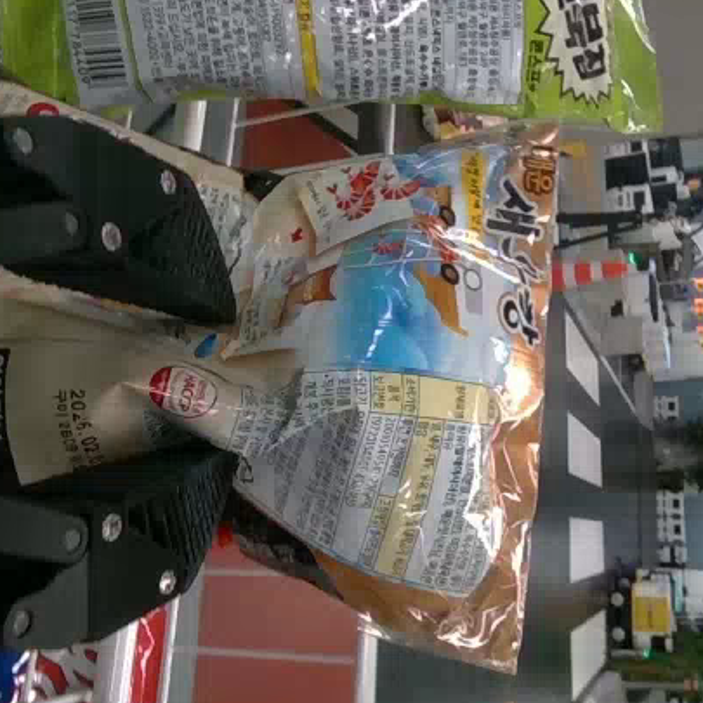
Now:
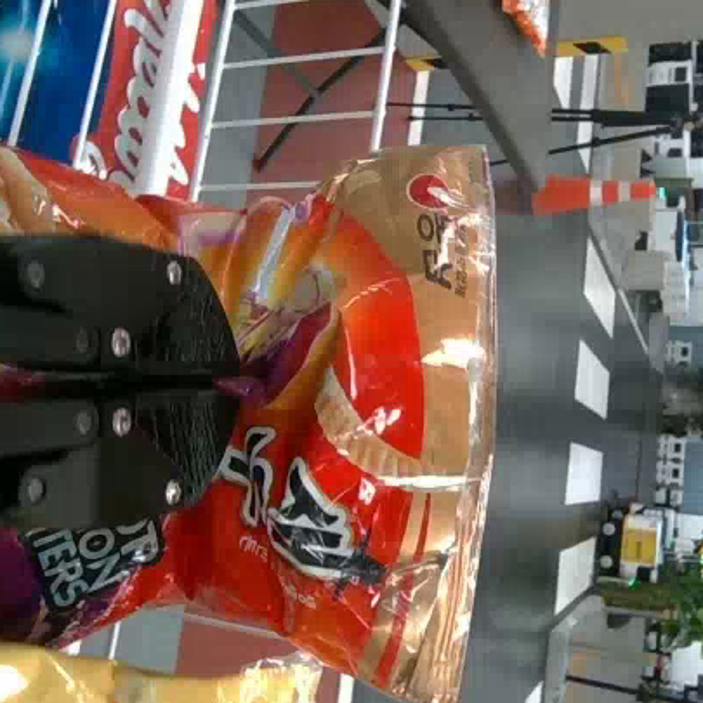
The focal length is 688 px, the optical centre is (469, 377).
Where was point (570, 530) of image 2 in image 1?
[578, 608]
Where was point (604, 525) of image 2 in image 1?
[612, 595]
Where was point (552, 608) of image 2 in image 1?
[569, 693]
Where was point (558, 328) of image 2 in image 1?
[544, 405]
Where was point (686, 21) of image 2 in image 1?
hidden
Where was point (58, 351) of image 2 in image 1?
on the gripper
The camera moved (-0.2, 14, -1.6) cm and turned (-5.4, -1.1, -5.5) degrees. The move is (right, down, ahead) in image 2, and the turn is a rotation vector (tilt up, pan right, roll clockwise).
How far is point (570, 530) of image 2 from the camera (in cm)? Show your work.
Same point in image 1: (578, 608)
Lens distortion: small
With the camera's turn undone = (578, 608) rotated by (5.4, 1.1, 5.5) degrees = (569, 548)
Shift in y = 548 - 530 = 18 px
Pixels from centre = 548 - 377 = 171 px
Depth = (focal length * move down - pixels from centre * move ahead) / shift = (688 * 14 - 171 * (-1.6)) / 18 = (9632 - (-273.6)) / 18 = 9905.6 / 18 = 550.3 cm
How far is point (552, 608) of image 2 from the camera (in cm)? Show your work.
Same point in image 1: (569, 693)
Lens distortion: small
With the camera's turn undone = (569, 693) rotated by (5.4, 1.1, 5.5) degrees = (552, 627)
Shift in y = 627 - 608 = 19 px
Pixels from centre = 627 - 377 = 250 px
Depth = (focal length * move down - pixels from centre * move ahead) / shift = (688 * 14 - 250 * (-1.6)) / 19 = (9632 - (-400)) / 19 = 10032 / 19 = 528.0 cm
